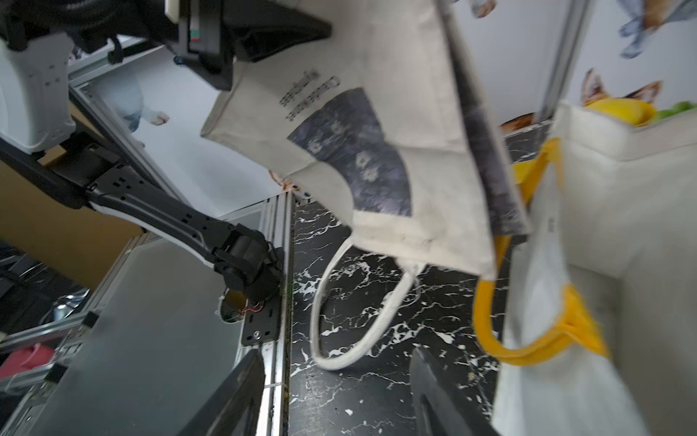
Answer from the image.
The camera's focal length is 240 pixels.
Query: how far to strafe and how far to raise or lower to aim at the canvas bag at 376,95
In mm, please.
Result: Right: 28mm / up: 84mm
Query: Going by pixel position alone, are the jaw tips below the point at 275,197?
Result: Yes
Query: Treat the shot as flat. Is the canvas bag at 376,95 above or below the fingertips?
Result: Above
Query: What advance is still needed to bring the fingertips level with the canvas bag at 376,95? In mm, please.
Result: 182mm
